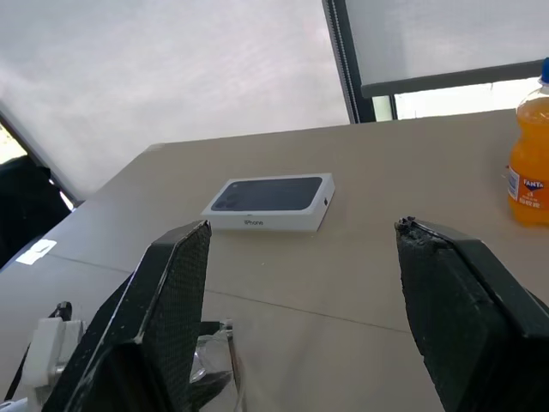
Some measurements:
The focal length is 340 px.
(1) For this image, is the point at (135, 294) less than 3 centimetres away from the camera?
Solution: no
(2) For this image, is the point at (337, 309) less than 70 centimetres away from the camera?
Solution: yes
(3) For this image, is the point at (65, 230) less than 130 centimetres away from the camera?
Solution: yes
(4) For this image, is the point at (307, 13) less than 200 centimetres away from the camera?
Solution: yes
